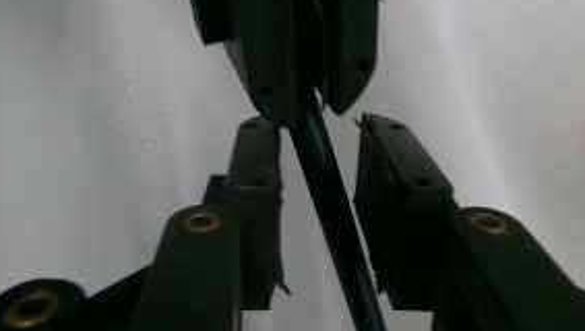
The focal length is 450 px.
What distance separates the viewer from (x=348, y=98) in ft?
0.279

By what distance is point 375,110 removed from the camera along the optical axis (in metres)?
0.173

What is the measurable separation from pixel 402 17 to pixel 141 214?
5.19 inches

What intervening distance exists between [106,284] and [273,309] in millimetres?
51

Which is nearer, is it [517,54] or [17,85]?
[17,85]

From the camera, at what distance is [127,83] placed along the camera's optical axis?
0.505 ft

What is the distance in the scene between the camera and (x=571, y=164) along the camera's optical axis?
0.604ft

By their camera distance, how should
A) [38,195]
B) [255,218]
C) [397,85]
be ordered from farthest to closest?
[397,85] → [38,195] → [255,218]

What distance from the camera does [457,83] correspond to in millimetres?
185

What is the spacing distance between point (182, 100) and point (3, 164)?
60mm

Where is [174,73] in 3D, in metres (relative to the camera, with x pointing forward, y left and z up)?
(0.159, 0.042, 0.033)

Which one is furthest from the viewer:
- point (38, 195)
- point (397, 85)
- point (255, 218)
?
point (397, 85)

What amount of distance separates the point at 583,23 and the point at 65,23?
22.9cm

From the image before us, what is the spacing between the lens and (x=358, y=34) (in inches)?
2.99

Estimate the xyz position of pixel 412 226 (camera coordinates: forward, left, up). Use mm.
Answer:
(69, -18, -9)

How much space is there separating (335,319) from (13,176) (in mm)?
110

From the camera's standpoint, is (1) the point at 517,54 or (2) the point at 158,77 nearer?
(2) the point at 158,77

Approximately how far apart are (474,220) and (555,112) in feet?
0.512

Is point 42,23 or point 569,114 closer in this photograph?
point 42,23

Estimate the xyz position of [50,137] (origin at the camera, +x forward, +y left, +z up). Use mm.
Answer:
(143, 78, 9)

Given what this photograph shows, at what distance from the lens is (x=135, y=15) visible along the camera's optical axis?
0.162 meters

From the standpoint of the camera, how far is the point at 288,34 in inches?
2.84

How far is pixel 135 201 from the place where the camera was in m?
0.143
